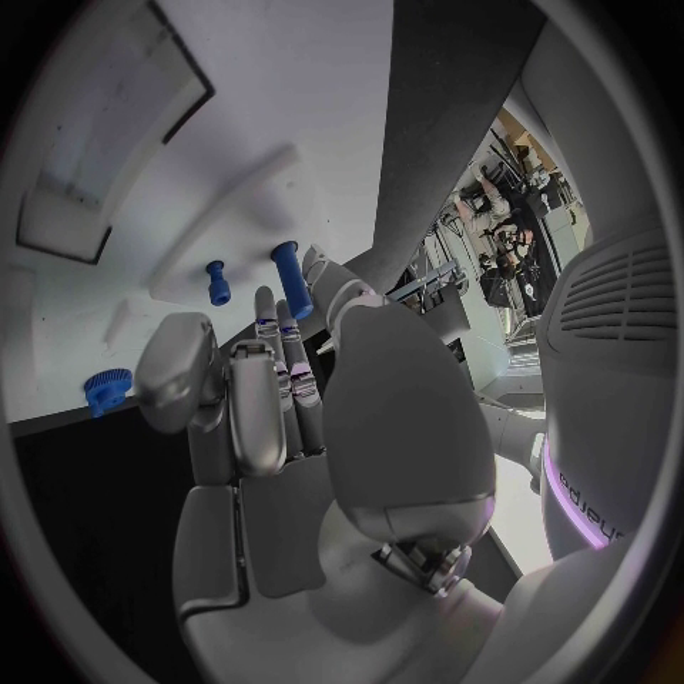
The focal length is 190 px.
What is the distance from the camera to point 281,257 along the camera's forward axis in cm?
12.7

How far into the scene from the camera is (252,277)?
14.6 centimetres

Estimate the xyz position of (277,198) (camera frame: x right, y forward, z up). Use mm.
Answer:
(-33, 93, 64)

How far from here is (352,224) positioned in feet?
0.537

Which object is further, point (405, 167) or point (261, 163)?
point (405, 167)

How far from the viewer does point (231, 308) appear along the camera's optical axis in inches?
6.81

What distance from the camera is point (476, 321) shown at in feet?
8.640

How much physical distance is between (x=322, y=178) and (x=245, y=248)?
60mm

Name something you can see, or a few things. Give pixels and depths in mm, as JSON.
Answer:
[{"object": "small blue upright peg", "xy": [288, 275], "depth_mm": 124}]

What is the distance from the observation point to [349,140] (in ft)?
0.273

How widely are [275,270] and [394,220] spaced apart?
0.142 m

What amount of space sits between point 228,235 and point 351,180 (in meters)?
0.083

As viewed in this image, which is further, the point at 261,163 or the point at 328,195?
the point at 328,195

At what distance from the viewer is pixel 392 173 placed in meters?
0.126

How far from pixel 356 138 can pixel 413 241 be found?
0.246 metres

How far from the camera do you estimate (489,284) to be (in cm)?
228.0

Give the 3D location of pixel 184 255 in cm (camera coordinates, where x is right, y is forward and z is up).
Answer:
(-8.5, 8.4, 3.9)

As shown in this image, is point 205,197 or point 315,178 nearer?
point 205,197
